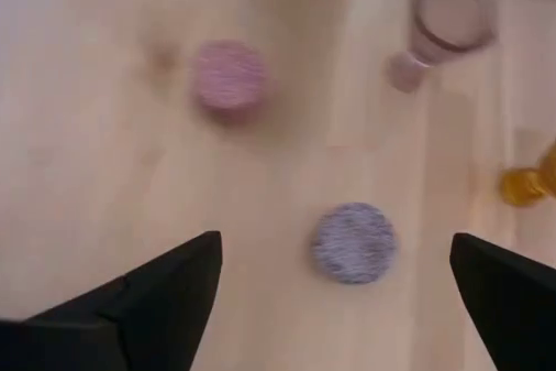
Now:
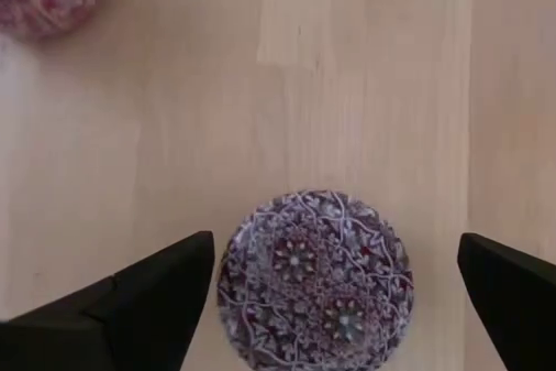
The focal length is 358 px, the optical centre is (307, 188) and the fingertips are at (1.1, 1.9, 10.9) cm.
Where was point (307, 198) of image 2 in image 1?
[354, 205]
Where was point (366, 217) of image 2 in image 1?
[379, 215]
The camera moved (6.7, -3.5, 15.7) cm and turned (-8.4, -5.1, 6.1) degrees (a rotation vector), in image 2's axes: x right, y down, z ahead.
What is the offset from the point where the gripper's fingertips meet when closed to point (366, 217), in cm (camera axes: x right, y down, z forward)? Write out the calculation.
In image 1: (379, 215)
Lens distortion: small
Without the rotation = (379, 215) rotated by (8.4, 5.1, -6.1) degrees = (413, 153)
Parallax in y = 153 - 217 = -64 px
Pixels from centre = 153 - 188 = -35 px
Depth = (focal length · move down - pixels from centre · move ahead) / parallax = (358 · (-3.5) - (-35) · 15.7) / (-64) = (-1253 - (-549.5)) / (-64) = -703.5 / (-64) = 11.0 cm
Right of the camera = (x - centre x) · depth / focal length = (366 - 307) · 11.0 / 358 = 1.8 cm
Down from the camera = (y - centre y) · depth / focal length = (217 - 188) · 11.0 / 358 = 0.9 cm
Offset = (right, down, depth) - fingertips = (1.8, 0.9, 11.0) - (1.1, 1.9, 10.9) = (0.7, -1.0, 0.1) cm
If I closed now, would that point be between the fingertips? yes
